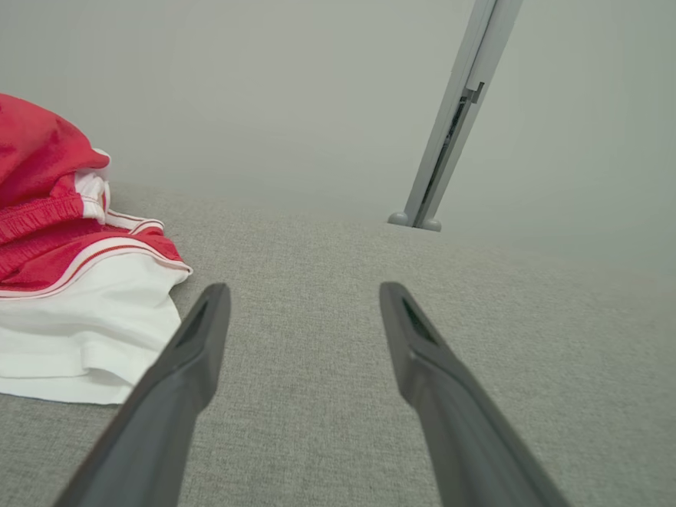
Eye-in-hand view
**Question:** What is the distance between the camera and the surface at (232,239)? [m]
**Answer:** 0.336 metres

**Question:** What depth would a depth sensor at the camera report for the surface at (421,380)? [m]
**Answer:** 0.077 metres

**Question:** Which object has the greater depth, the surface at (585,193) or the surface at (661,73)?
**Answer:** the surface at (585,193)

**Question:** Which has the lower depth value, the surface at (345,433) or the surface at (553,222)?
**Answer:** the surface at (345,433)

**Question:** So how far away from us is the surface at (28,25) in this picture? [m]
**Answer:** 0.599 metres

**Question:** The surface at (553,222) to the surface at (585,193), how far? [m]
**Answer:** 0.080 metres

